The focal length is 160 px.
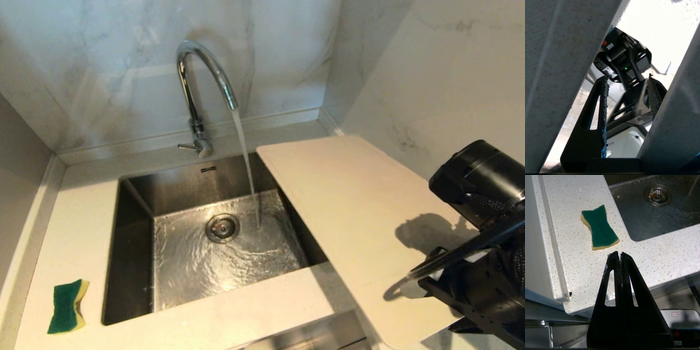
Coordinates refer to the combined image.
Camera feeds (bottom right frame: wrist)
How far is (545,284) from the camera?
23.2 cm

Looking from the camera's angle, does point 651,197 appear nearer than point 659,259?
No

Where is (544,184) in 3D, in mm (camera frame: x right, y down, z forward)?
(-177, -203, 407)

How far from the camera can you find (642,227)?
0.623m

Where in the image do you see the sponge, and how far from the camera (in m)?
(599,227), 0.344 m

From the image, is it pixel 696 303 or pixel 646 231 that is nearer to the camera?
pixel 646 231

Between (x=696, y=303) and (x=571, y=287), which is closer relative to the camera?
(x=571, y=287)

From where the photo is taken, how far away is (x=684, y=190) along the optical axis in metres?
0.702

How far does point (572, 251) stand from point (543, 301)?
13.1 centimetres

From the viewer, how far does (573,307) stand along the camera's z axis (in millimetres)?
290

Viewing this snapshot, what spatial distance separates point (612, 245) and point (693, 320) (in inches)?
29.88

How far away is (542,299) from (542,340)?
0.110 metres

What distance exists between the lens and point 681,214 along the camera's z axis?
2.134ft

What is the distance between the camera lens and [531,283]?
0.604 feet

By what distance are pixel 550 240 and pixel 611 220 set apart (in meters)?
0.143

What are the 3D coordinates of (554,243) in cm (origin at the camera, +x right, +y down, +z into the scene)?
(-11.7, -3.9, 31.9)

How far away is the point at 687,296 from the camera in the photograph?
3.572 ft

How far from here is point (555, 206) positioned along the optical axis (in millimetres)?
380

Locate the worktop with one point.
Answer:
(681, 248)
